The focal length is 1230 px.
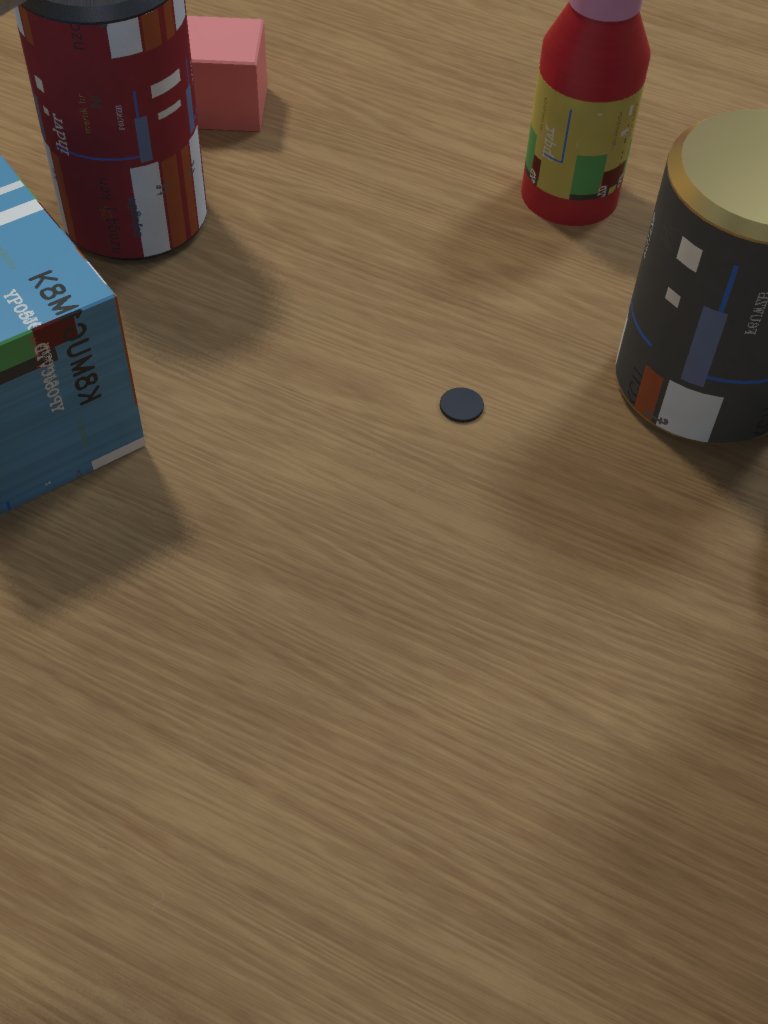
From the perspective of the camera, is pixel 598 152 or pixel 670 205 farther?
pixel 598 152

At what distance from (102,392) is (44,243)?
0.056m

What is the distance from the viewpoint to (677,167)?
1.400ft

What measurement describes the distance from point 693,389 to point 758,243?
73 millimetres

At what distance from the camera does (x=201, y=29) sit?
594 mm

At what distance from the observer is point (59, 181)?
525 millimetres

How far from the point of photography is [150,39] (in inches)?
18.45

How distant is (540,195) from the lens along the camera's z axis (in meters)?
0.568

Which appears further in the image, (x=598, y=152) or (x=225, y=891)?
(x=598, y=152)

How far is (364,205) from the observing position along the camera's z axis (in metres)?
0.578

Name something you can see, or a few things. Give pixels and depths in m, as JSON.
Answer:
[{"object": "coin", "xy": [461, 405], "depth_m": 0.500}]

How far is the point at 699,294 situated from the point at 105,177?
0.247 meters

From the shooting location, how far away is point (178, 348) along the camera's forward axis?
51.8 cm

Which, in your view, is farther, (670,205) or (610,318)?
(610,318)

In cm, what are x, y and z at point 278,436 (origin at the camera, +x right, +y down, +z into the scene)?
(-4.2, -3.0, 49.0)

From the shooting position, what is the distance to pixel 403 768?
1.326 ft

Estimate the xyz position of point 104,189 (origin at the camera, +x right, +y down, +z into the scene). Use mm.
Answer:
(-117, -135, 514)

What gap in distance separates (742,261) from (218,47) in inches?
11.64
